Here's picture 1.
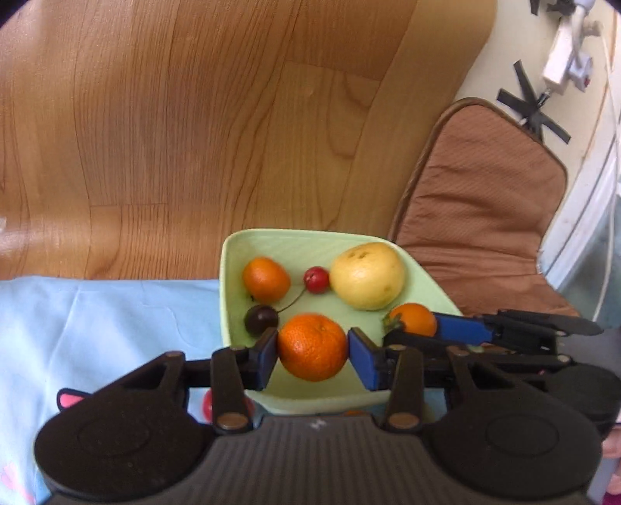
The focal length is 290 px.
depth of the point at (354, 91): 22 cm
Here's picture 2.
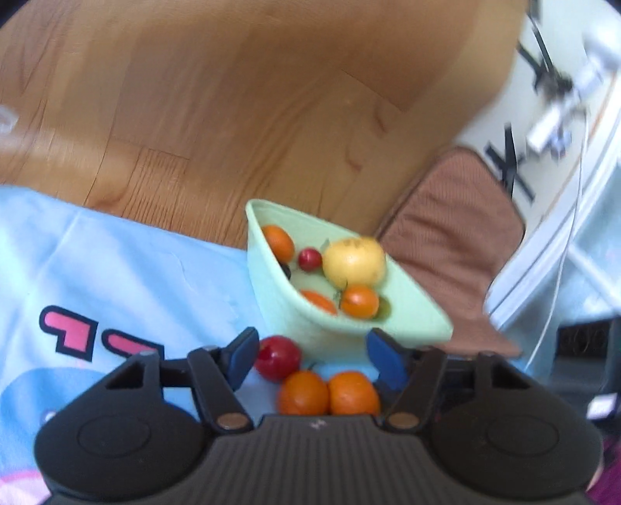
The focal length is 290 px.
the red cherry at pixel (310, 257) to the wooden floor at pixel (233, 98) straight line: 17 cm
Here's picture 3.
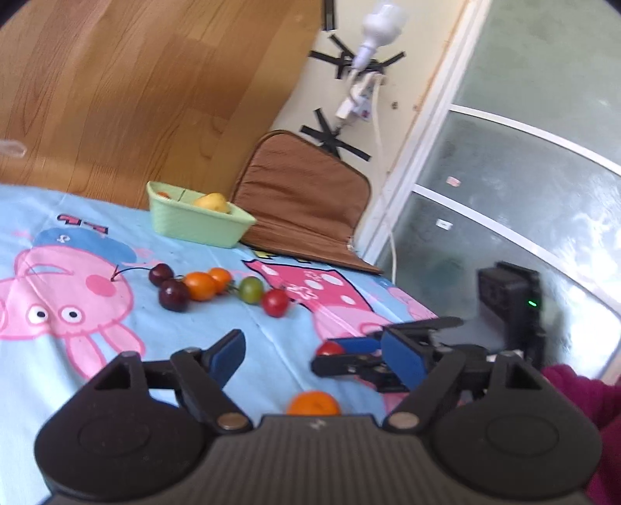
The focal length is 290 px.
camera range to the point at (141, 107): 37 cm
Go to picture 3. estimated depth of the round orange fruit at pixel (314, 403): 17 cm
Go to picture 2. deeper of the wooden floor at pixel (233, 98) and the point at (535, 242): the point at (535, 242)
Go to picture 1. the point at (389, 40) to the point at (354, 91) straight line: 6 cm
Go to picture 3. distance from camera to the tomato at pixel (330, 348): 25 cm
